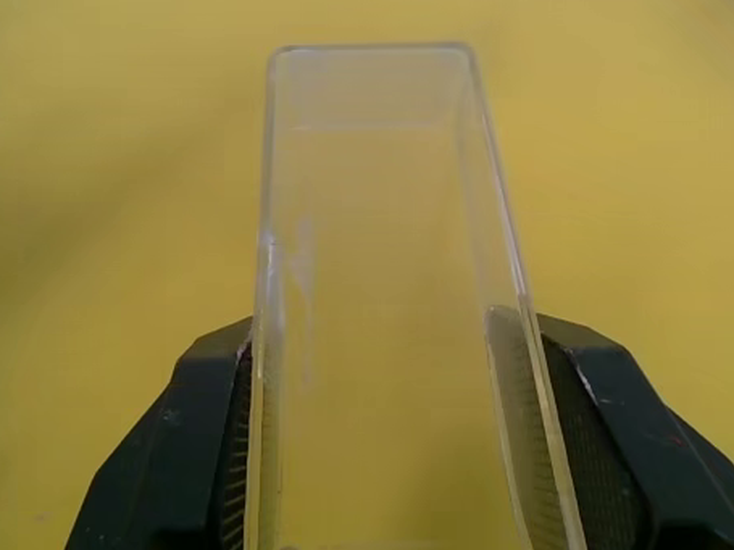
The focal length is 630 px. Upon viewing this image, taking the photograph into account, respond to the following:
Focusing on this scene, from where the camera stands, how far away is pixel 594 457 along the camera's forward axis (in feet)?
0.23

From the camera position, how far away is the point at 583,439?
0.07 m

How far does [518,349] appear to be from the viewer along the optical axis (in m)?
0.09

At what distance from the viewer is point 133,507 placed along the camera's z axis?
0.06 m

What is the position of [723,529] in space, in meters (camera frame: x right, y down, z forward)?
(0.033, 0.024, 0.060)

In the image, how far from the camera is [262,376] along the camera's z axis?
80mm

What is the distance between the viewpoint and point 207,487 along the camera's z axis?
0.06 metres

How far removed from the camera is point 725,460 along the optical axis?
66 mm

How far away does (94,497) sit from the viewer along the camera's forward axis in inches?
2.37

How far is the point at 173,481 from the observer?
6.1 centimetres

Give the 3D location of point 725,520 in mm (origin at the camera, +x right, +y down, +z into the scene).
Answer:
(33, 23, 61)
